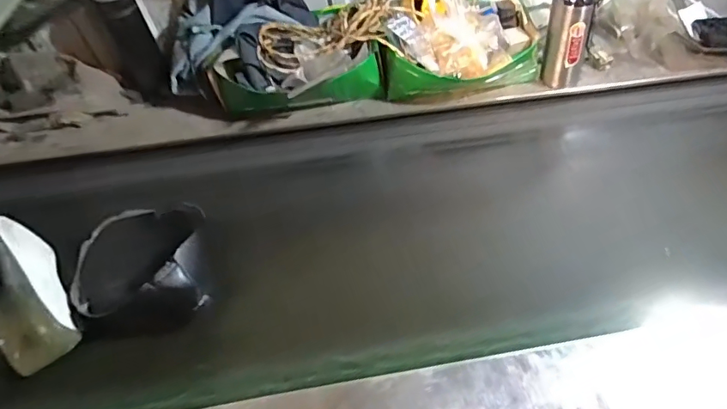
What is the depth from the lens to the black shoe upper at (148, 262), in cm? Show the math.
Edge pixels: (69, 297), (210, 297)
True span parallel to the image plane: about 20.9 cm
Span in the image = 210 - 69 = 141 px
Focal length: about 480 px
Distance from the camera = focal length * true span / span in the image = 480 * 20.9 / 141 = 71.1 cm
